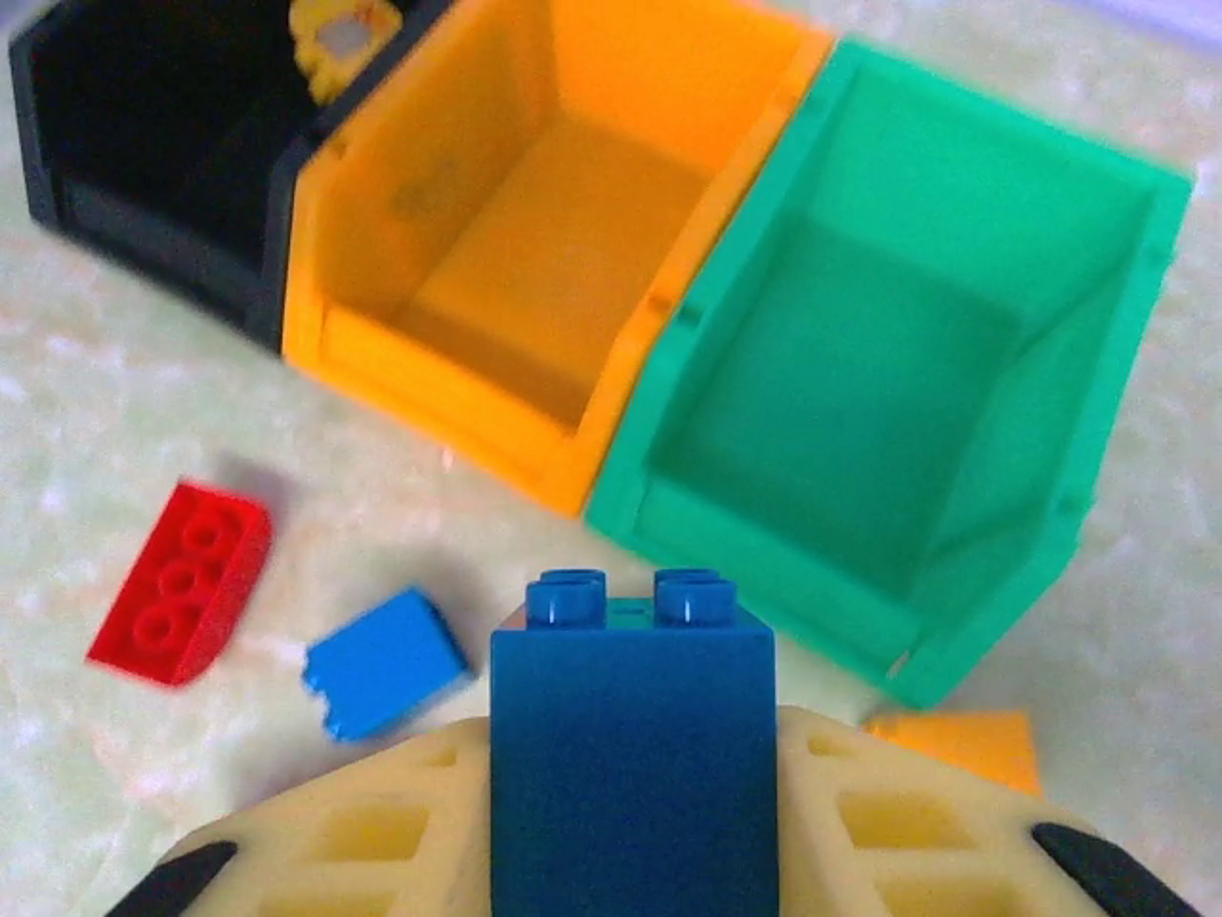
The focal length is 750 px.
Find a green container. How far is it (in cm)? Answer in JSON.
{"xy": [764, 554], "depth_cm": 22.4}
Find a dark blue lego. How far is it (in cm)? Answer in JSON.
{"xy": [632, 755], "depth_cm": 7.9}
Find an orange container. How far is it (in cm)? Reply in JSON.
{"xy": [440, 411], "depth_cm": 24.6}
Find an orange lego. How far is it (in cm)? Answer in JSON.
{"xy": [963, 746], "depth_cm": 21.7}
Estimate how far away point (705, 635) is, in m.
0.080
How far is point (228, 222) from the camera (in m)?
0.312
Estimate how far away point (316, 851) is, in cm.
6.4
